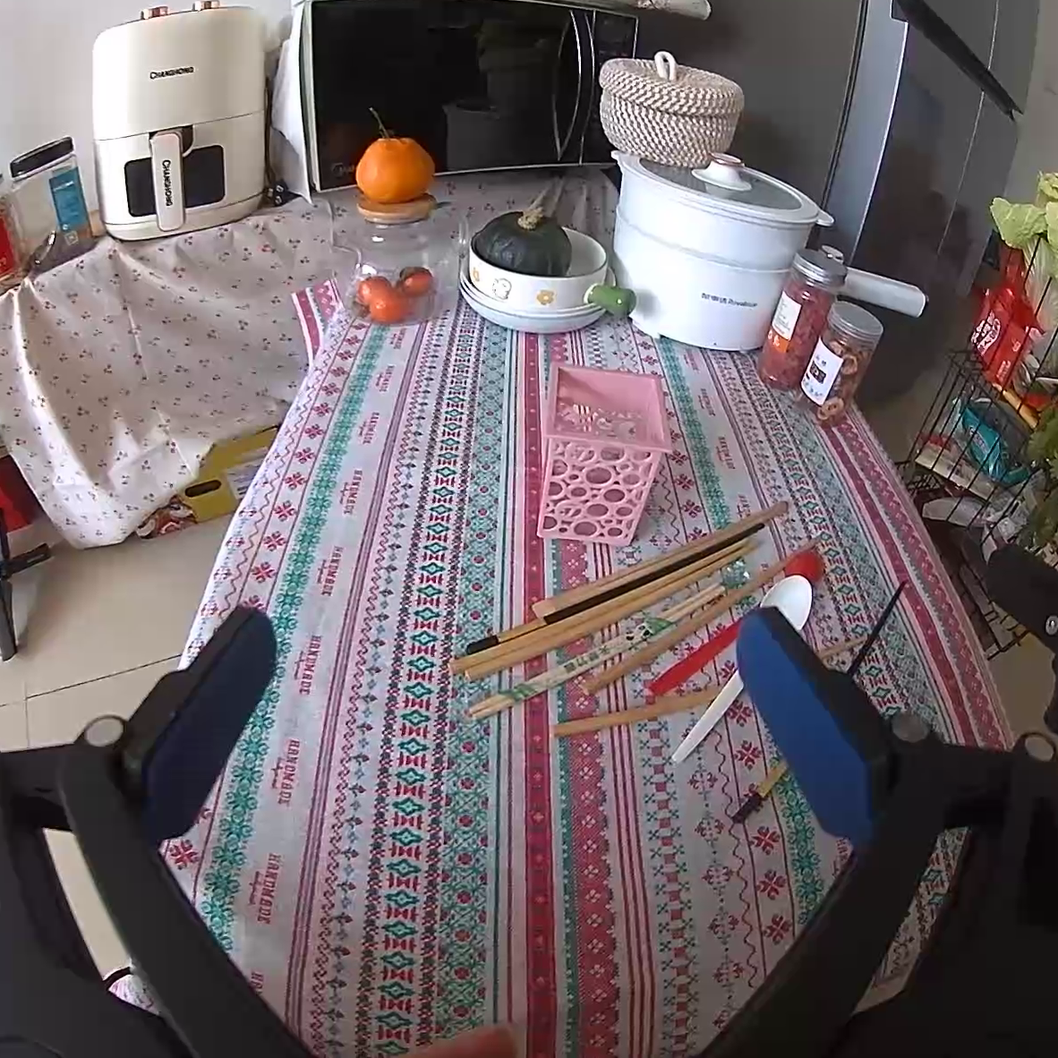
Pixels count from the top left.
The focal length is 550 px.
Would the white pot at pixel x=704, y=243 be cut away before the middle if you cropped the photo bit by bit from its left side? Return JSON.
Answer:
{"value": "no"}
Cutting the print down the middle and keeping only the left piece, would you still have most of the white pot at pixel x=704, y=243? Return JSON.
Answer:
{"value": "no"}
